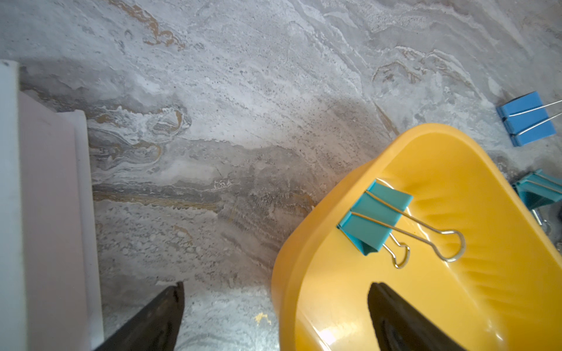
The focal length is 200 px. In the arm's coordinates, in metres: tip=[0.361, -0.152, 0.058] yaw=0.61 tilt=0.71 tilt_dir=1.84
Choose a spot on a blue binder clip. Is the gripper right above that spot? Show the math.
Blue binder clip: at (369, 221)
Going straight down, the gripper lands at: (277, 288)
Gap right in the image ≈ 0.072 m
Gap up in the image ≈ 0.029 m
Image right, in the arm's axes = (cos(yaw), sin(yaw)) = (cos(0.61), sin(0.61)) = (0.820, 0.573)
Image up, in the arm's axes = (-sin(yaw), cos(yaw)) = (-0.573, 0.820)
Move = gap right · image right + gap up · image up = 0.072 · (0.820, 0.573) + 0.029 · (-0.573, 0.820) = (0.042, 0.065) m
New position = tip + move = (0.361, -0.152) + (0.042, 0.065) = (0.403, -0.087) m
Distance to move = √(0.042² + 0.065²) = 0.077 m
Lined up (within 0.02 m)? 0.077 ≥ 0.02, so no
